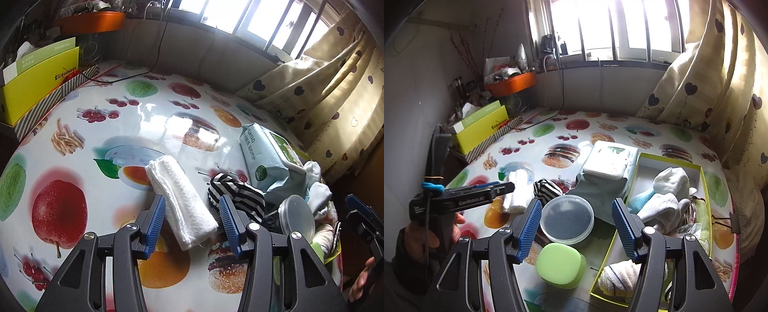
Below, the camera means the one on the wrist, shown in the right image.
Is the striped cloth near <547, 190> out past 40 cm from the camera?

no

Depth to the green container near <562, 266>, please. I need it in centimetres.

about 12.8 cm

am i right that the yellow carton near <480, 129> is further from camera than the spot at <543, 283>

yes

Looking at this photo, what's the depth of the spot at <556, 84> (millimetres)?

about 648 mm

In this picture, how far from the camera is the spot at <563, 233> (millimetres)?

about 162 mm

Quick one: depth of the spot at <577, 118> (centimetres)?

about 56.6 cm

